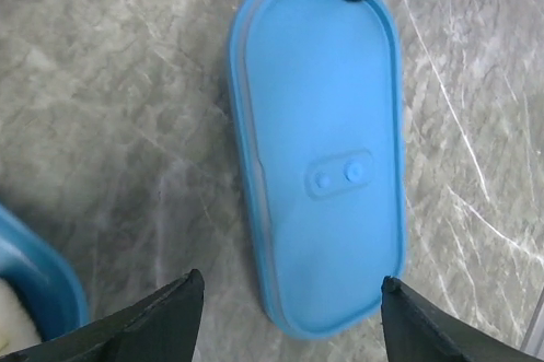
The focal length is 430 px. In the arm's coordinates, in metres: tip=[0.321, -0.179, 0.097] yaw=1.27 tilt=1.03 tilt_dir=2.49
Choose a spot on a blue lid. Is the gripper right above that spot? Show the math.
Blue lid: at (315, 92)
Going straight down, the gripper lands at: (214, 275)
Error right in the picture ≈ 0.034 m
Error up in the picture ≈ 0.090 m
Picture right, in the arm's axes = (cos(yaw), sin(yaw)) = (cos(1.27), sin(1.27)) = (0.296, 0.955)
Picture up, in the arm's axes = (-sin(yaw), cos(yaw)) = (-0.955, 0.296)
Move = error right × picture right + error up × picture up = 0.034 × (0.296, 0.955) + 0.090 × (-0.955, 0.296) = (-0.076, 0.059) m
New position = tip + move = (0.321, -0.179) + (-0.076, 0.059) = (0.245, -0.120) m
Distance to move = √((-0.076)² + 0.059²) = 0.096 m
Lined up (within 0.02 m)? 0.096 ≥ 0.02, so no
